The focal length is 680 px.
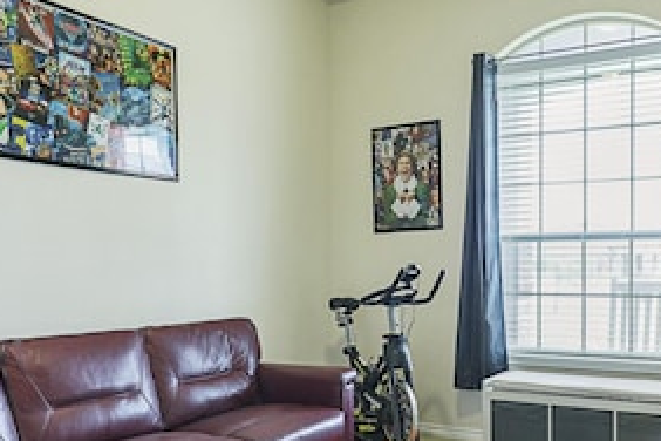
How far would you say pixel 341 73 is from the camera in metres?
5.21

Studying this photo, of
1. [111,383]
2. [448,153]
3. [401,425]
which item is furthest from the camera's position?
[448,153]

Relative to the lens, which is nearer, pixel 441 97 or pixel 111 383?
pixel 111 383

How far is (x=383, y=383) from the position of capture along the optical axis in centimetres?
419

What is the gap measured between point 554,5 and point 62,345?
3.44 meters

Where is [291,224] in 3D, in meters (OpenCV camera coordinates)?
(-0.24, 0.04, 4.82)

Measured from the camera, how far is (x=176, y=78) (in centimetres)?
401

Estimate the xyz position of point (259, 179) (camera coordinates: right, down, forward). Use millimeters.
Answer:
(-431, -254, 4580)

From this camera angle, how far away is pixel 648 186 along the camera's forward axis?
3.96 m

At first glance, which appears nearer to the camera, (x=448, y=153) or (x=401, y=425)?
(x=401, y=425)

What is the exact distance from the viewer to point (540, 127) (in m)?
4.39

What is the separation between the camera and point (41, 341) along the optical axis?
9.86ft

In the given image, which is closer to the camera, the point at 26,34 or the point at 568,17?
the point at 26,34

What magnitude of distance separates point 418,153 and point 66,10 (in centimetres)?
229

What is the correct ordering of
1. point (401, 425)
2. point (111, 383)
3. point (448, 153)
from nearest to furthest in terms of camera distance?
point (111, 383) → point (401, 425) → point (448, 153)

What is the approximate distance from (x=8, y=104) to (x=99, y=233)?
710 mm

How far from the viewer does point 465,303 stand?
14.2 feet

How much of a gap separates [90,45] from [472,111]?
227cm

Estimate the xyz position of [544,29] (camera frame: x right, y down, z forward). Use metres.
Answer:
(1.42, -1.24, 4.35)

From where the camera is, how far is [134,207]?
375 cm

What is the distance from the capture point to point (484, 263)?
14.1 ft

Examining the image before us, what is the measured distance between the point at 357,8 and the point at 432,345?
2543 millimetres

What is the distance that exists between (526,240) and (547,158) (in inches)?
22.1
